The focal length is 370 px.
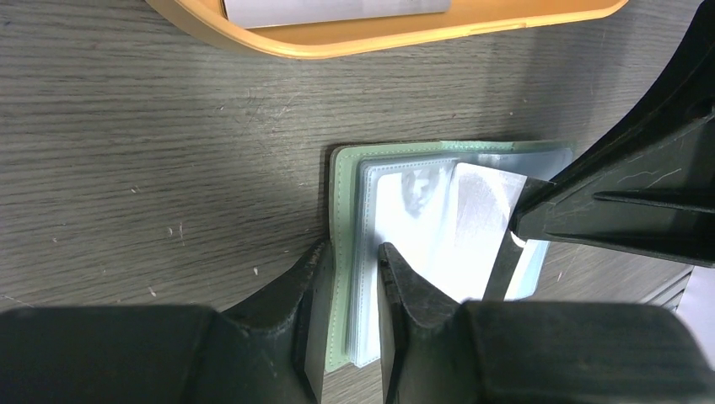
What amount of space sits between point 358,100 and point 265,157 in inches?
1.64

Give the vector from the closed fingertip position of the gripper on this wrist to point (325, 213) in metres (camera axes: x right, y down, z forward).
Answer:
(-0.010, -0.014, -0.004)

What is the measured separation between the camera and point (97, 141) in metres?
0.098

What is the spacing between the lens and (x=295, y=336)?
0.204ft

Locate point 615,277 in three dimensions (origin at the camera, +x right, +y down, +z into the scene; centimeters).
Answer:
(25.9, 7.3, 36.1)

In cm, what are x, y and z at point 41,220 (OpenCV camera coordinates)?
(-8.5, 0.4, 9.7)

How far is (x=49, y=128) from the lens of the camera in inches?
3.61

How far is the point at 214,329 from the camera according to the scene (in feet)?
0.117

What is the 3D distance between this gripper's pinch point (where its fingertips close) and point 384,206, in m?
0.022

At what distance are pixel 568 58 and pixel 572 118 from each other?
1.50 inches

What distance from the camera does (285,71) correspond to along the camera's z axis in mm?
119

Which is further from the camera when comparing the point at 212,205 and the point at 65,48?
the point at 212,205

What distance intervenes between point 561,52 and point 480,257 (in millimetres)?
119

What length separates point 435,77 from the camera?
0.154 metres

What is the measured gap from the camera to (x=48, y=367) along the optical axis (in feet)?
0.101

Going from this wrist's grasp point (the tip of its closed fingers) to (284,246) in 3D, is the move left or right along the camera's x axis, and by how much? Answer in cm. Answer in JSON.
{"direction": "left", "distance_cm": 2.6}

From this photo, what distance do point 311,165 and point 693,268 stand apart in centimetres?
65.6

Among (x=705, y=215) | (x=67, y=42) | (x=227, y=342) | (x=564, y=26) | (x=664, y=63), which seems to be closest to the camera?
(x=227, y=342)

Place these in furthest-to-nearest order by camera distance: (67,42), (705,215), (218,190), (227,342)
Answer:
(705,215)
(218,190)
(67,42)
(227,342)

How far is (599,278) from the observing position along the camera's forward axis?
33.6 centimetres

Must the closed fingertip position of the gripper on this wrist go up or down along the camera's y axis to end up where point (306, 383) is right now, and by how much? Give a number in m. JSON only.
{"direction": "down", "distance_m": 0.018}

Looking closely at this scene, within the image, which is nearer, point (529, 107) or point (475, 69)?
point (475, 69)

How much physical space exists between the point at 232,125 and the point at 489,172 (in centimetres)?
11.5

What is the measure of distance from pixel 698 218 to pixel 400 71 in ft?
0.461

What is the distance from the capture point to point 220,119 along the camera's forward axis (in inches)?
4.46

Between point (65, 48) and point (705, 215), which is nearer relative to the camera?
point (65, 48)

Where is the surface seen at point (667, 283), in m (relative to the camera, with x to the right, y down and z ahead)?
(0.413, 0.105, 0.480)
